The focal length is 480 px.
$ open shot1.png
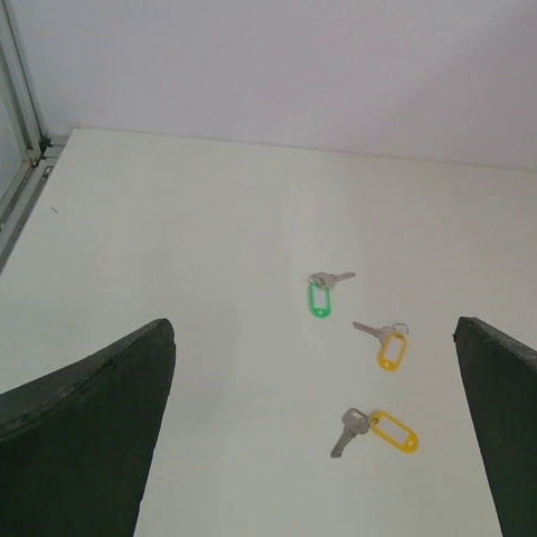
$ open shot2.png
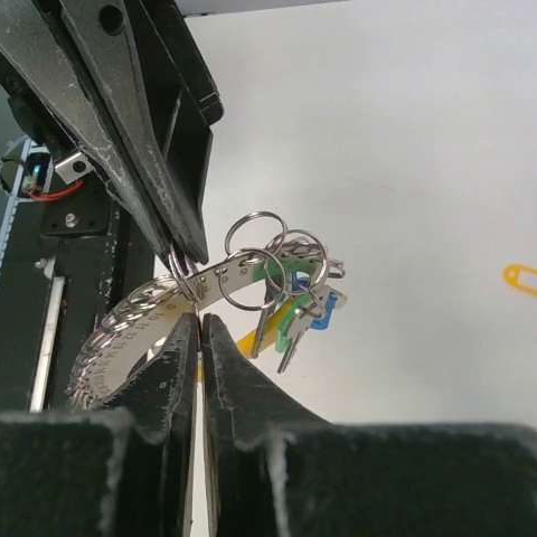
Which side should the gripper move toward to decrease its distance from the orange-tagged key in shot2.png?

Right.

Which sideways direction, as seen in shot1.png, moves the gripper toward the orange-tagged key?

Right.

